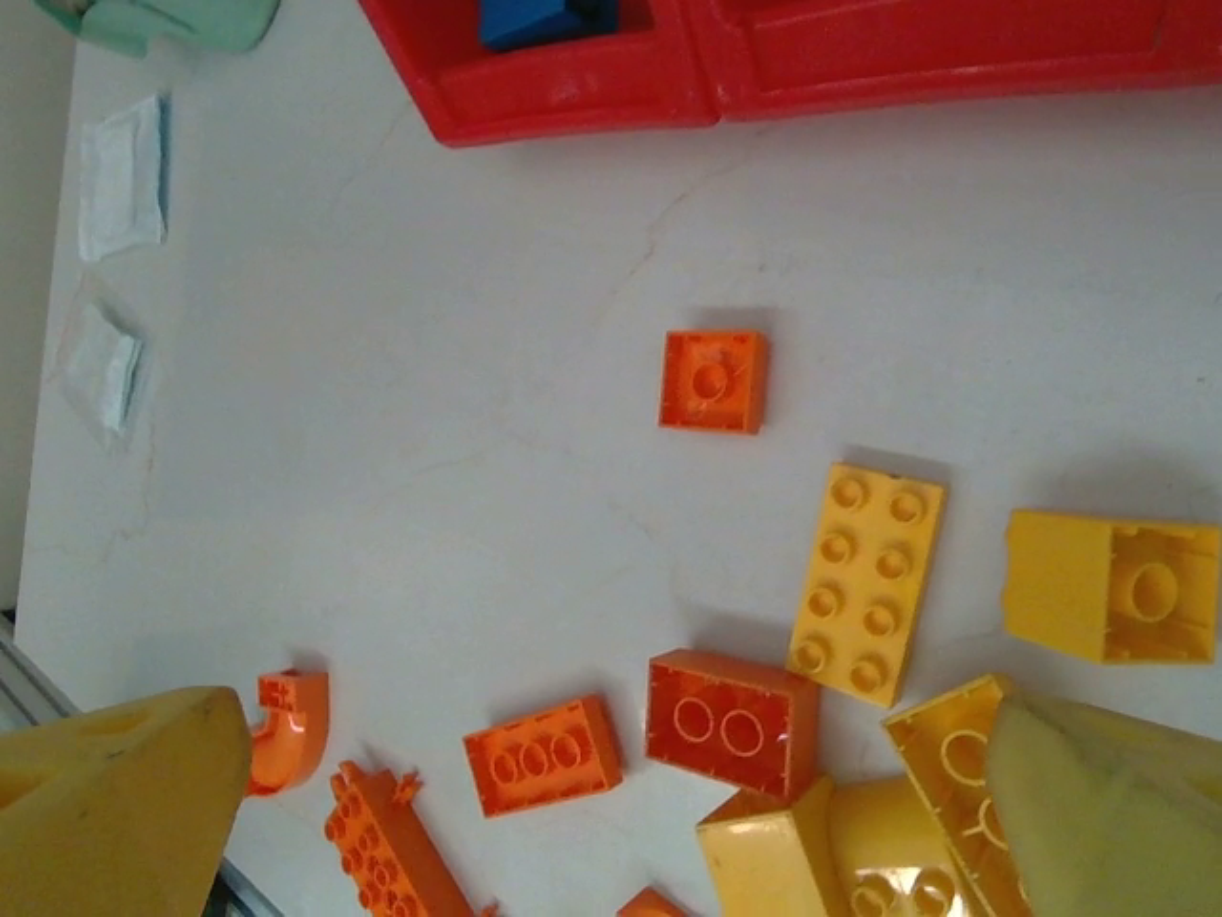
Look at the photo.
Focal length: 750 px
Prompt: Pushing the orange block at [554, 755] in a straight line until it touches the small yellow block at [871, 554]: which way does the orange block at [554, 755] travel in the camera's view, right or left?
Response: Right.

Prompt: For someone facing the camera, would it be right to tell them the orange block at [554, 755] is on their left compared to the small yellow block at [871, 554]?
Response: No.

